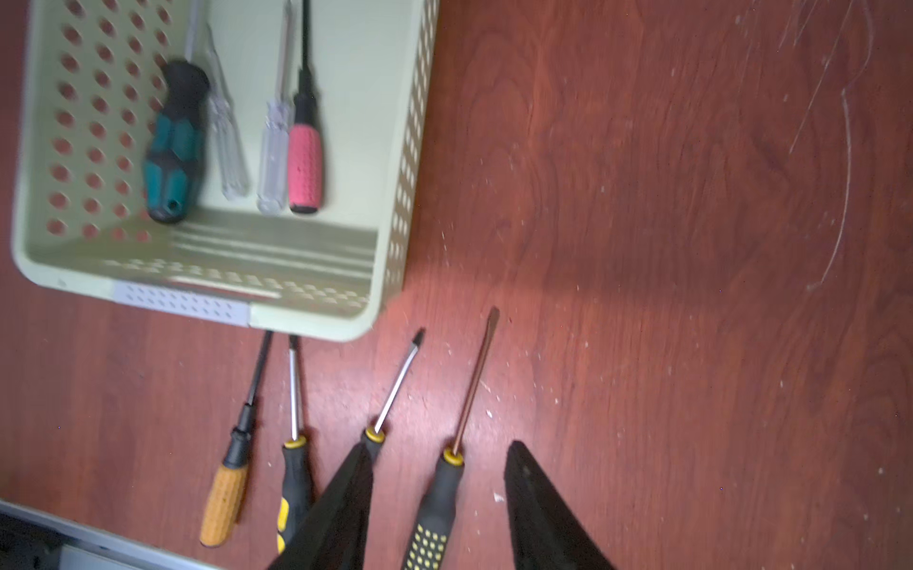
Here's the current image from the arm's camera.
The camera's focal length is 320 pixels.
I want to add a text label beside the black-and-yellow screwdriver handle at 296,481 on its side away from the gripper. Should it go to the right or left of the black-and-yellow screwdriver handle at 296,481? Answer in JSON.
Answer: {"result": "left"}
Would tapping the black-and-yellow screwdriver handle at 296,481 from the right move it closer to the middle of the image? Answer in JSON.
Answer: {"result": "no"}
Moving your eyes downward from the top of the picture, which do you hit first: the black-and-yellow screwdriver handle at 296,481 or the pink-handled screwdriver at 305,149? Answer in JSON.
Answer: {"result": "the pink-handled screwdriver"}
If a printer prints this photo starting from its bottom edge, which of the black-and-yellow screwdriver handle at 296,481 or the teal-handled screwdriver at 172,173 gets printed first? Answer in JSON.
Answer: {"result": "the black-and-yellow screwdriver handle"}
